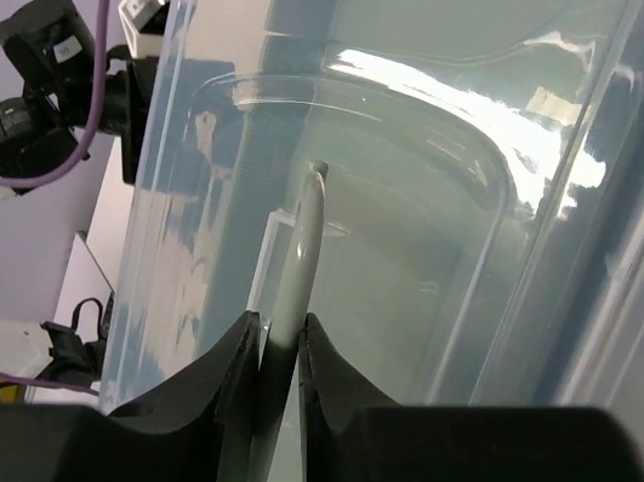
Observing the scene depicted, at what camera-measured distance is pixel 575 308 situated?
25.4 cm

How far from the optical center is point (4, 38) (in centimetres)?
36.7

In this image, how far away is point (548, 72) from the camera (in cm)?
26.1

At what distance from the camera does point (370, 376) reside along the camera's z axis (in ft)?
0.934

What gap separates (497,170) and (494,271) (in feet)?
0.184

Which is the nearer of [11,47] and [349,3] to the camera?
[349,3]

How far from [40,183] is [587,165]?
43.8cm

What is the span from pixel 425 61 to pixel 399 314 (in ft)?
0.485

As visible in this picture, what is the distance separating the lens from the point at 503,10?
0.269 m

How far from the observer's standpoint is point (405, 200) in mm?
282

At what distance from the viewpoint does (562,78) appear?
0.259 m

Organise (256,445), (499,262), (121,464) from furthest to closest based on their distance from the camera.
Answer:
(499,262), (256,445), (121,464)

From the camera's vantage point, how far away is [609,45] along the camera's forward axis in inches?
9.91

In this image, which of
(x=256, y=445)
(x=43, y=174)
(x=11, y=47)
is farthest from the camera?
(x=43, y=174)

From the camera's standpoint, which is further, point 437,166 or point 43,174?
point 43,174

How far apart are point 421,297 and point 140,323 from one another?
0.667 feet

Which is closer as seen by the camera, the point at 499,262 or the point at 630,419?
the point at 499,262

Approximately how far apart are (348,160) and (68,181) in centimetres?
72.4

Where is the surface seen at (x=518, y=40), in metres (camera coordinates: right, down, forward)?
(0.106, -0.109, 0.267)

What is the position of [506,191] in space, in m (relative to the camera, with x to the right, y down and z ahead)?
(0.101, -0.027, 0.266)

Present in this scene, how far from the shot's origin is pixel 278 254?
30.0cm

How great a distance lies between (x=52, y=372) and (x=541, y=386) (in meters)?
0.607

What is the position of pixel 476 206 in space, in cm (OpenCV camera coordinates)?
(8.6, -1.9, 27.1)
